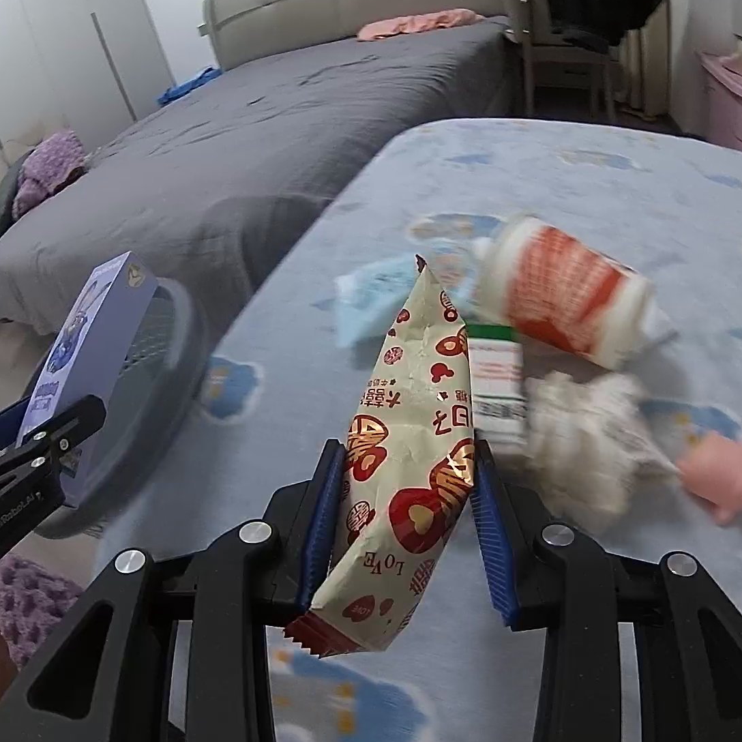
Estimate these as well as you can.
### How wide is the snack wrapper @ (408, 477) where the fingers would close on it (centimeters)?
3.5 centimeters

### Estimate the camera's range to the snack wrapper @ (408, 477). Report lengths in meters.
0.102 meters

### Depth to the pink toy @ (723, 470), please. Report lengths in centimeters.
14.2 centimeters

